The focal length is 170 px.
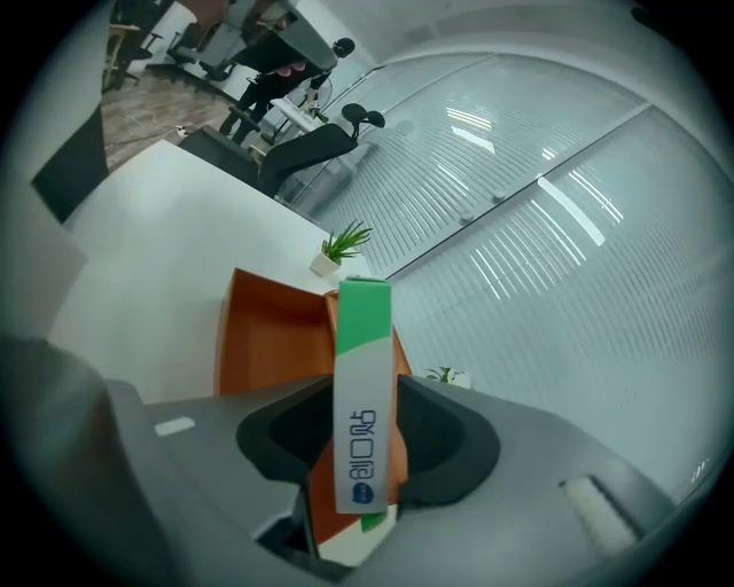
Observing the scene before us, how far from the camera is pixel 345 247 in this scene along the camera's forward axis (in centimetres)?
31.7

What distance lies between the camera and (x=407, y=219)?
542 mm

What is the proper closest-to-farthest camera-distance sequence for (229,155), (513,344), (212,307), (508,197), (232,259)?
(212,307) < (232,259) < (513,344) < (508,197) < (229,155)

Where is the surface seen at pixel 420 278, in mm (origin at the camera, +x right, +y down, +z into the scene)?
(146, -35, 476)

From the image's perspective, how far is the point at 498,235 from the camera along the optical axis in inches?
14.29

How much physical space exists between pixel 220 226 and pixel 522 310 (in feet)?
1.93

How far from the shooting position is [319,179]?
3.836 feet

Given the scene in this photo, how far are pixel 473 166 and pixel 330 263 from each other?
1.764 ft

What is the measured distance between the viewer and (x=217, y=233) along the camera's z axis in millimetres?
209

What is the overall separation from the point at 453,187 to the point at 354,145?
527 millimetres

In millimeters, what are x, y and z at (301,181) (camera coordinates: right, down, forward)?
(-570, -922, 1273)

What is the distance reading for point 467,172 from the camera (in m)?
0.44

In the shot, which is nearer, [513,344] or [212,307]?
[212,307]

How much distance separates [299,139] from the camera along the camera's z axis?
797mm

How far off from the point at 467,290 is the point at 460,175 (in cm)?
37.3

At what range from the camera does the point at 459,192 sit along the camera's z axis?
44.6 cm

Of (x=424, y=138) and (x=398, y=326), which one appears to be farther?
(x=424, y=138)
